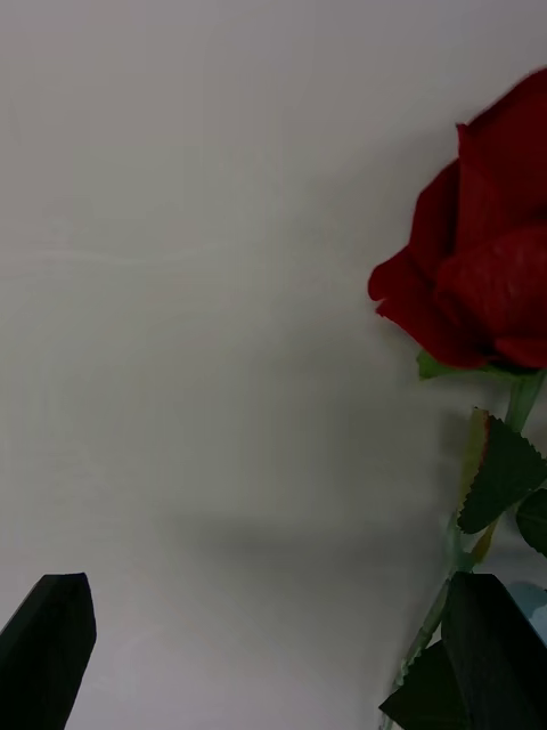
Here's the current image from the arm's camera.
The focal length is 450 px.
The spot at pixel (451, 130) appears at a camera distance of 129 millimeters.
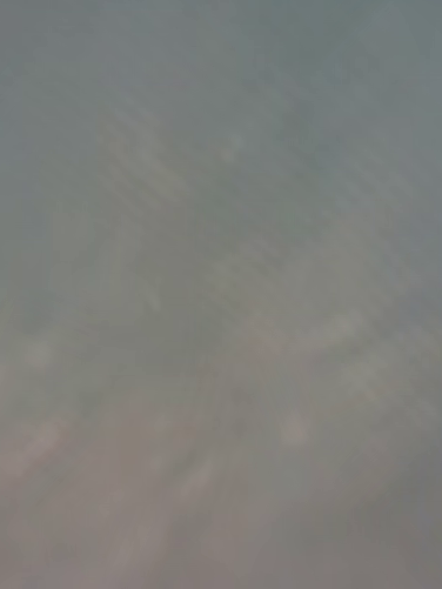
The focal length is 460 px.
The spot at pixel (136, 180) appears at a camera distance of 271 millimeters.
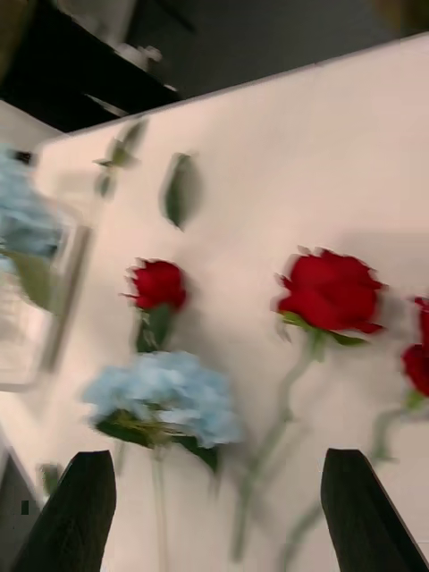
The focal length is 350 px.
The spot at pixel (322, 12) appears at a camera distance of 1272 millimeters.
